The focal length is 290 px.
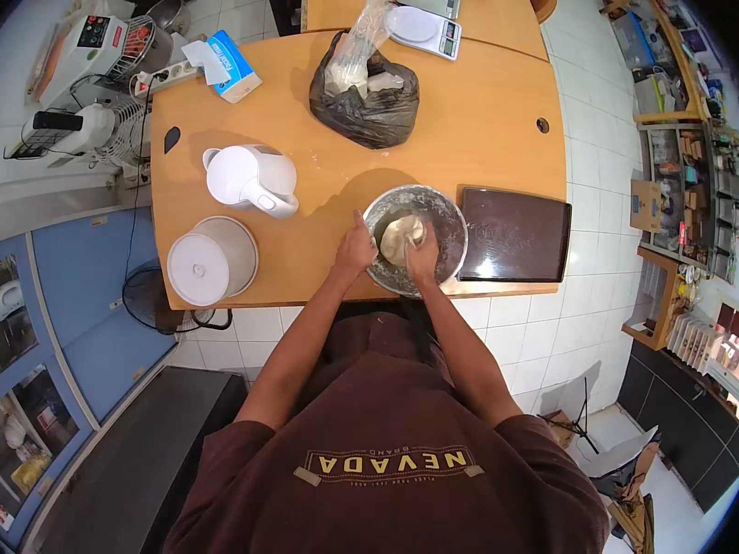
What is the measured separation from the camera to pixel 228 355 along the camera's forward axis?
1658mm

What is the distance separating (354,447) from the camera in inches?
10.06

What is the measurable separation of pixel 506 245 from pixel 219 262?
70.6cm

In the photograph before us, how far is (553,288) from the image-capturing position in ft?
2.426

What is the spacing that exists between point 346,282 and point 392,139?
34.4 centimetres

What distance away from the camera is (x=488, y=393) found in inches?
14.81

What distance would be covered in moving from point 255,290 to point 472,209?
58.7cm

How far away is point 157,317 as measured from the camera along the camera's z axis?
1132 mm

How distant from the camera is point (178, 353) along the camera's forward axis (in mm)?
1392

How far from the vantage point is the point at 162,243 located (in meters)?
0.666

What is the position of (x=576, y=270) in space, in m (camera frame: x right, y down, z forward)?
(1.431, -0.062, 1.579)

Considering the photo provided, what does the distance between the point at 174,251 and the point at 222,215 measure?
16.2 cm

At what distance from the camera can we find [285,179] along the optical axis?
607 millimetres

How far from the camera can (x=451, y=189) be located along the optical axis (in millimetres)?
652

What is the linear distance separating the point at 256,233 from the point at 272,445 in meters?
0.533

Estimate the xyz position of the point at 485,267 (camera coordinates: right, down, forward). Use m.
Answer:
(0.311, -0.027, 0.717)

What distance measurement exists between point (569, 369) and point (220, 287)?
7.736ft

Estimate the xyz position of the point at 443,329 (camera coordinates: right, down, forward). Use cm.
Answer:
(13.4, 9.4, 50.0)
